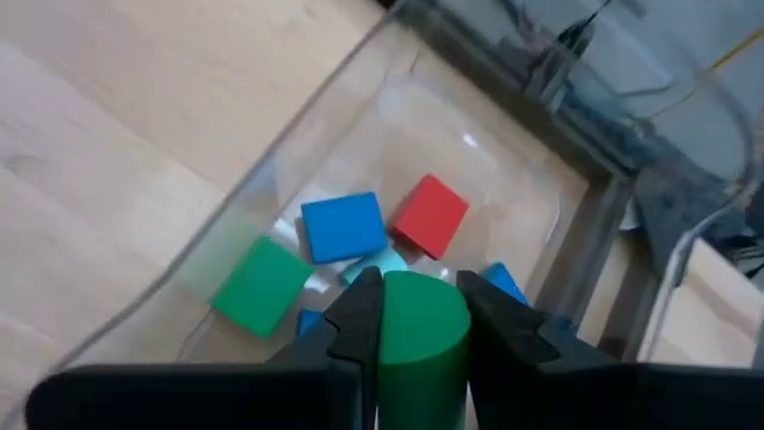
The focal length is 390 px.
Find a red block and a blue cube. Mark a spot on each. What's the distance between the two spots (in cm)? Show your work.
Red block: at (431, 214), depth ≈ 21.0 cm
Blue cube: at (346, 233), depth ≈ 19.2 cm
Offset across the image ≈ 4.5 cm
Depth offset = 21.0 - 19.2 = 1.8 cm
Distance = √(offset across the image² + depth offset²) = √(4.5² + 1.8²) = 4.8 cm
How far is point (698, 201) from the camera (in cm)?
25.8
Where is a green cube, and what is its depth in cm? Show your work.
Position in the image: (256, 296)
Edges: (236, 323), (287, 251)
Size in the image = √((287 - 236)² + (323 - 251)²) = 88 px
Real size ≈ 3.8 cm
Distance = focal length × real size / size in the image = 390 × 3.8 / 88 = 16.8 cm
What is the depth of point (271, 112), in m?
0.218
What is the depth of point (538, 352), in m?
0.063
